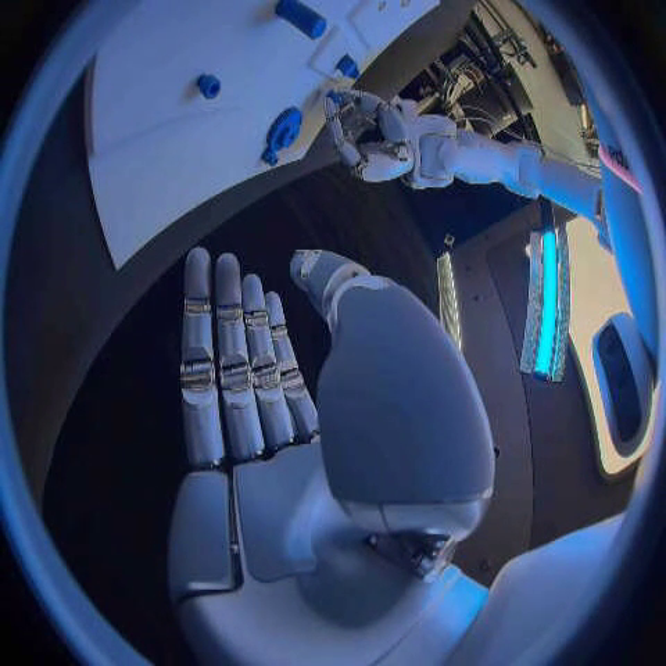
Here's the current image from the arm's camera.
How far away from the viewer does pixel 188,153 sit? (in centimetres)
roughly 11.1 cm
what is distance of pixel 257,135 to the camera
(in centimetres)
roughly 17.6 cm
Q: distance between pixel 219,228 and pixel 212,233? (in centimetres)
roughly 1.8 cm
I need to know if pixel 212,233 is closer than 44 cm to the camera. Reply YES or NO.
YES
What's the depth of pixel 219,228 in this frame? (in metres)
roughly 0.293 m
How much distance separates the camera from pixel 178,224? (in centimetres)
roughly 18.8 cm
